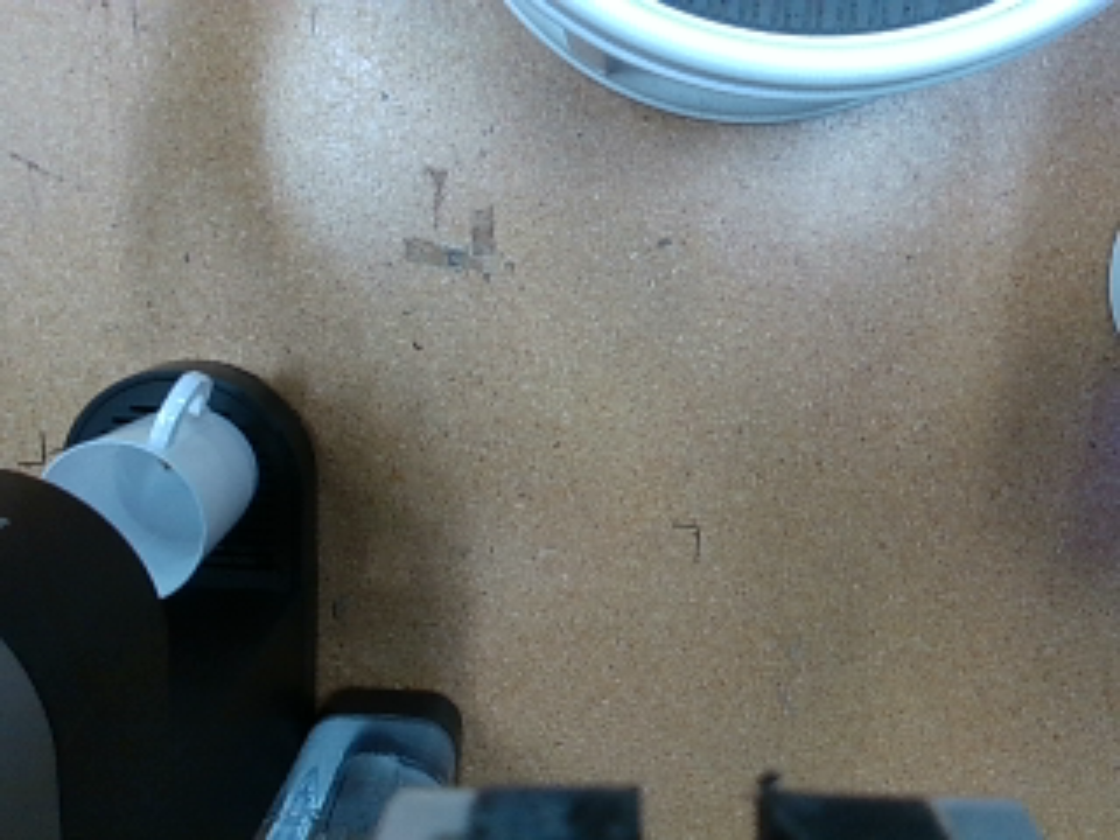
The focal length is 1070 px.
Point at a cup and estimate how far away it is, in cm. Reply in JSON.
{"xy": [169, 477], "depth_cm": 47.3}
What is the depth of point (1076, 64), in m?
0.504
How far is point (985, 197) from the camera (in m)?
0.518
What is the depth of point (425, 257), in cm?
52.9
